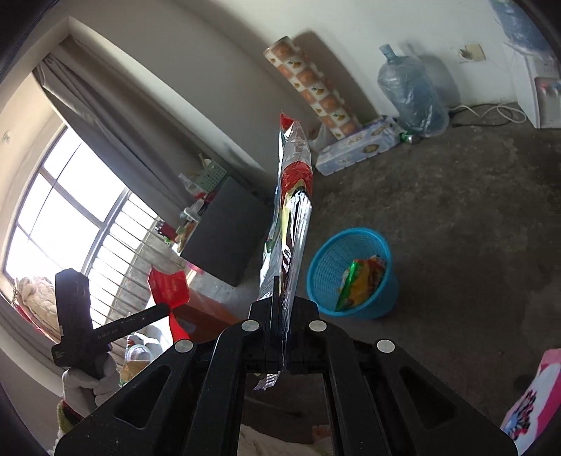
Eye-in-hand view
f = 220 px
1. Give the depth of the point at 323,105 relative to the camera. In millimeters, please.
1040 millimeters.
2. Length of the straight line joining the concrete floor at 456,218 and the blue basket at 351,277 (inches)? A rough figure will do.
19 inches.
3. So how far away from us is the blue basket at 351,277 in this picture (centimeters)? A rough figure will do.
44 centimeters.
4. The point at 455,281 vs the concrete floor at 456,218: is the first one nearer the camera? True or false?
True.
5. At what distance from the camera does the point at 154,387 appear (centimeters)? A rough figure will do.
5 centimeters.
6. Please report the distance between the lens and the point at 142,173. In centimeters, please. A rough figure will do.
113 centimeters.
